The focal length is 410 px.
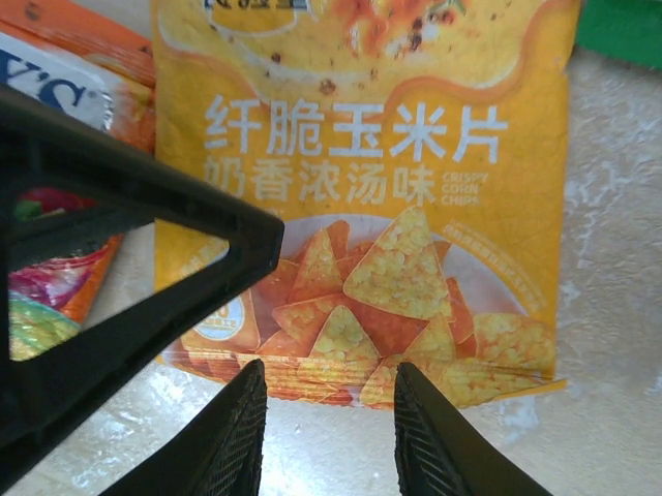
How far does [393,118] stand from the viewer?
121 mm

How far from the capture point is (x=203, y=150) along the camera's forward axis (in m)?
0.122

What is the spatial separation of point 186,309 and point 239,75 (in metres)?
0.072

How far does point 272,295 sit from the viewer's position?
12.4 centimetres

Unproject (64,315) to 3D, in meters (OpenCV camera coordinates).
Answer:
(-0.091, 0.024, 0.139)

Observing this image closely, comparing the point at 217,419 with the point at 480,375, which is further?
the point at 480,375

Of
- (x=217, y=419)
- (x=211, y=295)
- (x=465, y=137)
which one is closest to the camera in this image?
(x=217, y=419)

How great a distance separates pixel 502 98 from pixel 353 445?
4.83 inches

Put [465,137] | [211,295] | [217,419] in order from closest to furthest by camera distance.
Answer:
1. [217,419]
2. [211,295]
3. [465,137]

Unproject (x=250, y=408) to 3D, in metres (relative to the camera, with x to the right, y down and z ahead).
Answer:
(-0.016, 0.033, 0.083)

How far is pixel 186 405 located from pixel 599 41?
0.183 m

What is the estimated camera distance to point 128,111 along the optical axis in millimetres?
135

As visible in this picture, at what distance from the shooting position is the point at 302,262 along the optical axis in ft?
0.404

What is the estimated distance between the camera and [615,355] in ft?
0.423

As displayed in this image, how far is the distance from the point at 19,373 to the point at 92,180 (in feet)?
0.106

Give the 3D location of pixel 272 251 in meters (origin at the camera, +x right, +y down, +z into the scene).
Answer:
(-0.014, 0.002, 0.104)

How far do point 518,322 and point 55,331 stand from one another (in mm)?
152

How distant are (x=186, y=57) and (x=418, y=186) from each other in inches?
3.12

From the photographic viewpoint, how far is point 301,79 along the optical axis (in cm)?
11.9

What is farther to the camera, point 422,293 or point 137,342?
point 422,293

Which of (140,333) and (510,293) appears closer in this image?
(140,333)

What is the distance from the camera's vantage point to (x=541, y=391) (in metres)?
0.125

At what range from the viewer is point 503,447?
13.4 cm
